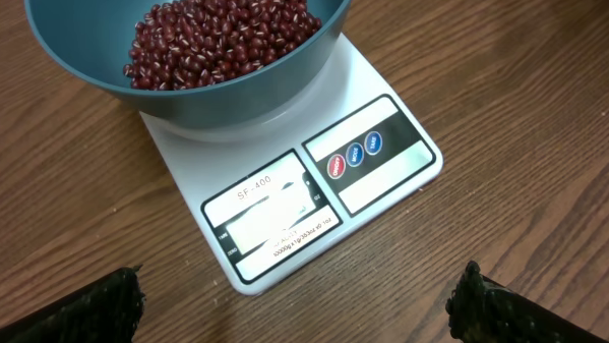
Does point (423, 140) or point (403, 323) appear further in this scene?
point (423, 140)

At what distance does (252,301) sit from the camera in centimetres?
19.8

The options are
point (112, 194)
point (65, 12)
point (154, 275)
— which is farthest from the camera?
point (112, 194)

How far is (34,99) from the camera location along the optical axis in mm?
260

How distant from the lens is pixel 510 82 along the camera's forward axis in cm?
24.4

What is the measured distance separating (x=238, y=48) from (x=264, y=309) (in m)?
0.153

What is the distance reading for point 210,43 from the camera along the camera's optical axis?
189mm

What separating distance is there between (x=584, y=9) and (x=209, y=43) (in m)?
0.296

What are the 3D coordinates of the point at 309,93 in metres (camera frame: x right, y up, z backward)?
(0.003, 0.053, -0.222)

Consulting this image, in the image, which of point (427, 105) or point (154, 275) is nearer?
point (154, 275)

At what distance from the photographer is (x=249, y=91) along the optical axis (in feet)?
0.478

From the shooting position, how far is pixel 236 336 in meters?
0.191

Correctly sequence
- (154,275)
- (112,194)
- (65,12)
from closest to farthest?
(65,12), (154,275), (112,194)

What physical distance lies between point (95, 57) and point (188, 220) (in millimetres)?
111

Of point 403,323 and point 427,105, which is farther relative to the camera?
point 427,105

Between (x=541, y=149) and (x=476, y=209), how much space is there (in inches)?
2.59

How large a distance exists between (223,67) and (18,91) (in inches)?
7.92

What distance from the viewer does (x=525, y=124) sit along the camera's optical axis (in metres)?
0.231

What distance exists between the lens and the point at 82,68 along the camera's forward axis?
0.523 feet

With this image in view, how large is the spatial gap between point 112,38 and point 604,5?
37.1cm

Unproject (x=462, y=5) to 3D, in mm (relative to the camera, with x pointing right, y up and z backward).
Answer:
(131, 138, -273)

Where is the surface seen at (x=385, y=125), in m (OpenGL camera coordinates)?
(0.053, 0.030, -0.215)

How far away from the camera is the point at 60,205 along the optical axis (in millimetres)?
226
